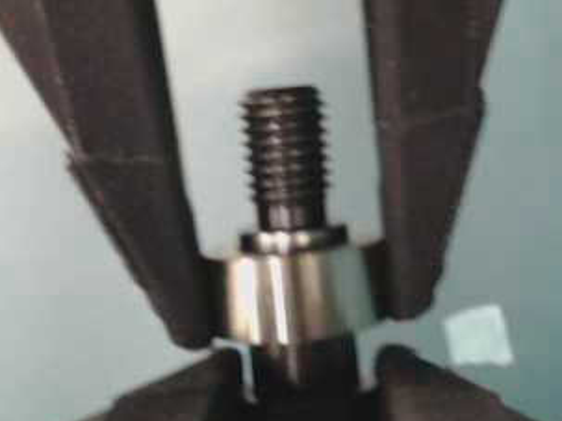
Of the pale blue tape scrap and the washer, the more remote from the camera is the pale blue tape scrap.
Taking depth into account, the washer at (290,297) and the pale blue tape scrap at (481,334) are 10.6 centimetres apart.
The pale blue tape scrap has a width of 1.3 centimetres.
